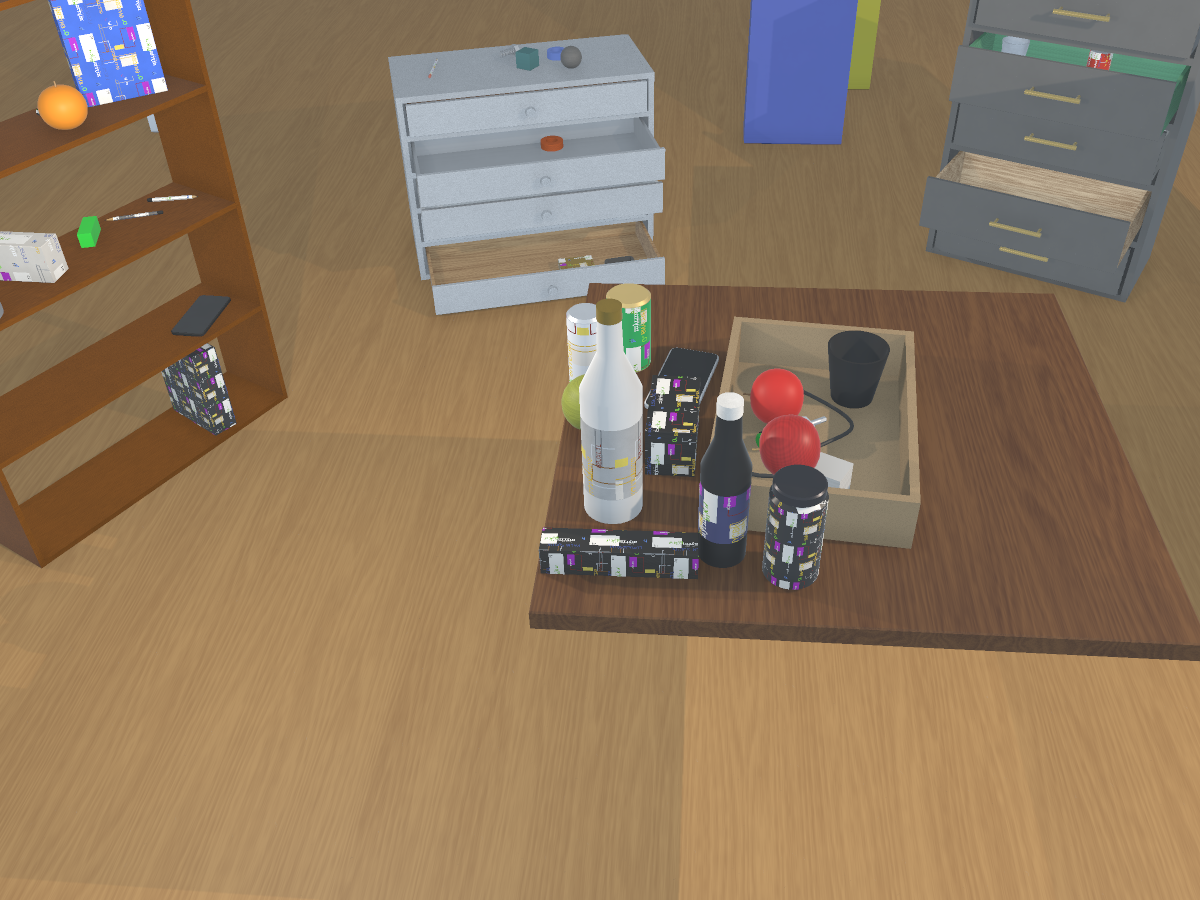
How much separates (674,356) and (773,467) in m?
0.382

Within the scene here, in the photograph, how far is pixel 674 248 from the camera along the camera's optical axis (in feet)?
10.651

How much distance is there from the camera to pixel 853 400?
1.586m

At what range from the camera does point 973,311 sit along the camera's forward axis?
1796 mm

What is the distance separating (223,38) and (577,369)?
390.1 cm

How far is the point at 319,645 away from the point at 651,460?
92.2cm

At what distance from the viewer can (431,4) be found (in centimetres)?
506.7

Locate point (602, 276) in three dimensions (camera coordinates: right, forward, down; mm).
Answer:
(7, 2994, -465)

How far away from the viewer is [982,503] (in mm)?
1438

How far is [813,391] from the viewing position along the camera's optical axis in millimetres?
1632

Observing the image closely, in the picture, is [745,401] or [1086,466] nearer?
[1086,466]

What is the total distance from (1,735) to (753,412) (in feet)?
4.689

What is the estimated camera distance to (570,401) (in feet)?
5.030

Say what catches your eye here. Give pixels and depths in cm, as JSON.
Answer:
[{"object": "bottle", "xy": [725, 488], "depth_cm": 127.8}, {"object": "can", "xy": [635, 322], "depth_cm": 162.3}]

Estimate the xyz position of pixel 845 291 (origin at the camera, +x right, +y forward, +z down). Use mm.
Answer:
(407, 1853, -263)

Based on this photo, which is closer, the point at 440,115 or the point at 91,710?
the point at 91,710

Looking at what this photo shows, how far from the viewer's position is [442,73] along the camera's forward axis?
9.641ft

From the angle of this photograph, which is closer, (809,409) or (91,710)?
(809,409)
